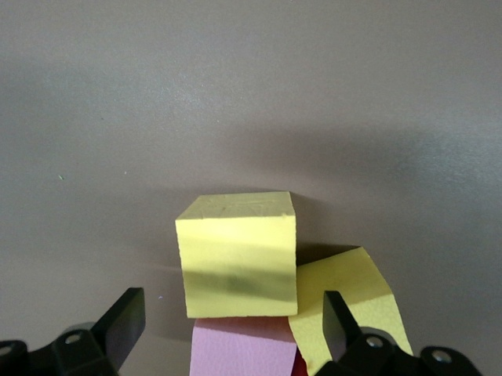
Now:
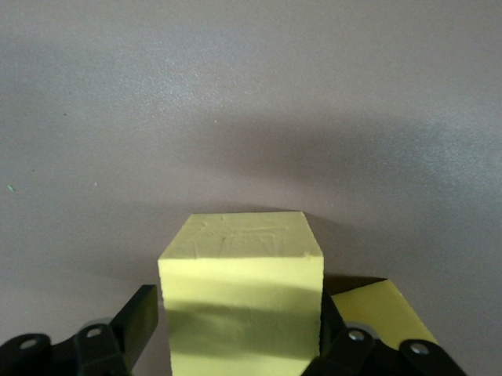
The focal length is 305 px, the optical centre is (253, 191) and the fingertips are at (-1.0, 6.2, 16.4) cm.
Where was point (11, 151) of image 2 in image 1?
[61, 148]
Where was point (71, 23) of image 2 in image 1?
[108, 49]
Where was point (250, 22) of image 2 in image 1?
[243, 43]
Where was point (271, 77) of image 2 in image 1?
[261, 85]
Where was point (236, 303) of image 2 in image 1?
[232, 252]
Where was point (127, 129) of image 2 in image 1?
[150, 129]
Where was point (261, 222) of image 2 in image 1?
[254, 198]
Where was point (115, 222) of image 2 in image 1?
[141, 203]
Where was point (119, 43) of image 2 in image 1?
[143, 63]
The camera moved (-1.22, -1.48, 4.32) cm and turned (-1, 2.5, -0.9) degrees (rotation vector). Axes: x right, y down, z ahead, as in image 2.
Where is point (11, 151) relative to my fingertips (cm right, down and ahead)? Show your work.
Same point in image 1: (61, 148)
Lens distortion: small
Corrected for the turn = (61, 148) rotated by (1, -2.5, 0.9) degrees = (42, 138)
Disparity in x = 42 - 11 = 31 px
Pixels from centre = 42 - 253 = -211 px
Depth = (focal length * move right - pixels from centre * move ahead) / disparity = (305 * (-1.22) - (-211) * 4.32) / 31 = (-372.1 - (-911.52)) / 31 = 539.42 / 31 = 17.4 cm
Right of the camera ≈ -14.0 cm
Down from the camera ≈ -2.3 cm
From the fingertips = (right, down, depth) - fingertips = (-14.0, -2.3, 17.4) - (-1.0, 6.2, 16.4) = (-13.0, -8.5, 1.0) cm
Is that point where the fingertips would close? no
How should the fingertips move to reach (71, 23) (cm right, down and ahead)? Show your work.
Same point in image 1: (108, 49)
Lens distortion: small
Corrected for the turn = (108, 49) rotated by (1, -2.5, 0.9) degrees = (92, 37)
Disparity in x = 92 - 71 = 21 px
Pixels from centre = 92 - 253 = -161 px
Depth = (focal length * move right - pixels from centre * move ahead) / disparity = (305 * (-1.22) - (-161) * 4.32) / 21 = (-372.1 - (-695.52)) / 21 = 323.42 / 21 = 15.4 cm
Right of the camera ≈ -9.3 cm
Down from the camera ≈ -8.6 cm
From the fingertips = (right, down, depth) - fingertips = (-9.3, -8.6, 15.4) - (-1.0, 6.2, 16.4) = (-8.3, -14.8, -1.0) cm
Is that point where the fingertips would close? no
